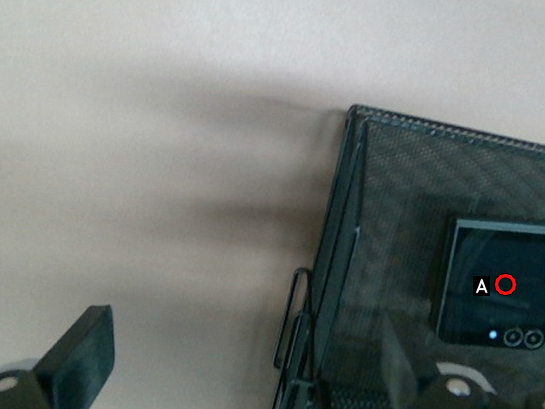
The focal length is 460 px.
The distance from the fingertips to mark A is 19cm.
